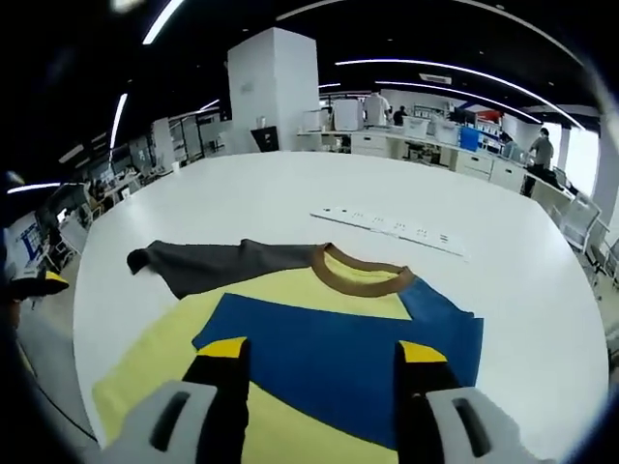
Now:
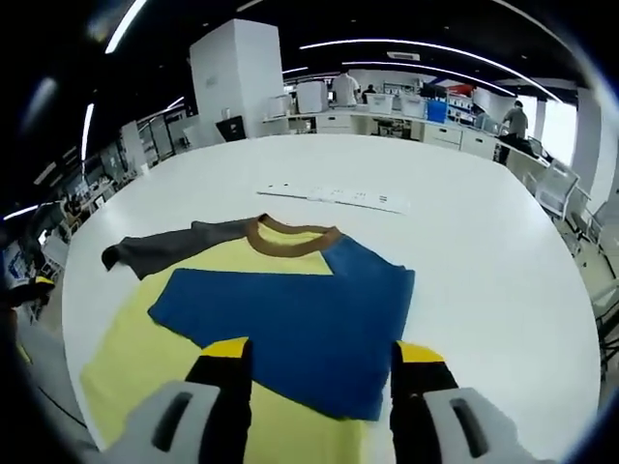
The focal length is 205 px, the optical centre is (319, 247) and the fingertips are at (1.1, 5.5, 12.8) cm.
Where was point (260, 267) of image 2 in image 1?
[331, 305]
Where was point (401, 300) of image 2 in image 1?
[472, 348]
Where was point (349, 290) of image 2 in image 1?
[424, 336]
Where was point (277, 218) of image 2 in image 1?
[343, 250]
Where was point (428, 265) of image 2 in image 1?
[490, 311]
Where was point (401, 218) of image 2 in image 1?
[463, 261]
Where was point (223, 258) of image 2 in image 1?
[286, 289]
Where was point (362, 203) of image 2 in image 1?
[424, 241]
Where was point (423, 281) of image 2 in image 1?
[486, 328]
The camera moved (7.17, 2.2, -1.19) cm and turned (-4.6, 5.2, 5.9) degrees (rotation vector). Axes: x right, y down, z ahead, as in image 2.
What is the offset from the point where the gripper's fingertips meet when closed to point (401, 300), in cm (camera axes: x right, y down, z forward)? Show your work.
In image 1: (472, 348)
Lens distortion: too large to triangulate
Depth ≈ 18.3 cm
Right of the camera ≈ 8.0 cm
Down from the camera ≈ 5.2 cm
Offset = (right, down, depth) - fingertips = (8.0, 5.2, 18.3) - (1.1, 5.5, 12.8) = (6.9, -0.3, 5.5) cm
Between the fingers? no
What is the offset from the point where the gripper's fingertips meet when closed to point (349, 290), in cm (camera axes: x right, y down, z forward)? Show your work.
In image 1: (424, 336)
Lens distortion: too large to triangulate
Depth ≈ 20.0 cm
Right of the camera ≈ 3.0 cm
Down from the camera ≈ 4.4 cm
Offset = (right, down, depth) - fingertips = (3.0, 4.4, 20.0) - (1.1, 5.5, 12.8) = (1.9, -1.1, 7.2) cm
Between the fingers? no
